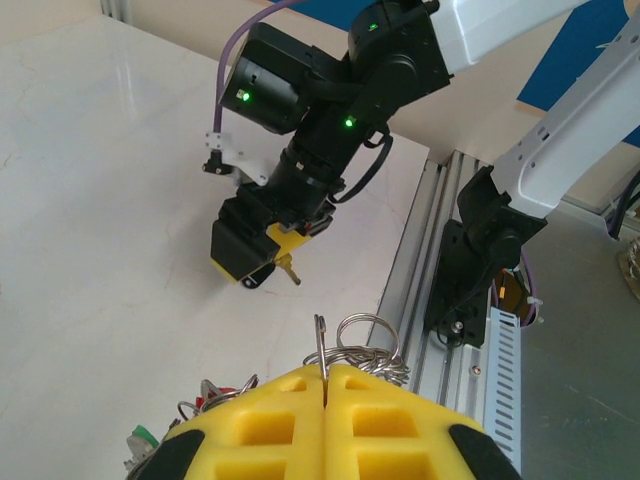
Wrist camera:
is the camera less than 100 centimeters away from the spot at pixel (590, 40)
Yes.
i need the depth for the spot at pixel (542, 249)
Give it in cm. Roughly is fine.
60 centimeters.
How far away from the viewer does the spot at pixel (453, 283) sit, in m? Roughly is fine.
0.48 meters.
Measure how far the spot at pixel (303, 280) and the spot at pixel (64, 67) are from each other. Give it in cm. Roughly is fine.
54 centimeters.
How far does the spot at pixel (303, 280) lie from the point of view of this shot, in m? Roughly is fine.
0.46 meters.
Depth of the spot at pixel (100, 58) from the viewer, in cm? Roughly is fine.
67 centimeters.
